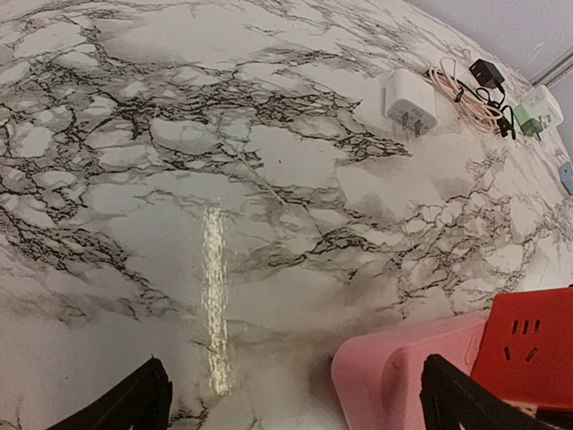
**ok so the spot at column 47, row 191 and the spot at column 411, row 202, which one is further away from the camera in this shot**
spot at column 411, row 202

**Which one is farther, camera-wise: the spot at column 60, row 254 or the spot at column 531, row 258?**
spot at column 531, row 258

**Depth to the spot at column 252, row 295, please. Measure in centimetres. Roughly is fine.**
14

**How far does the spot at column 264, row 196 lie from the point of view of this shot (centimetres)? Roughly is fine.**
16

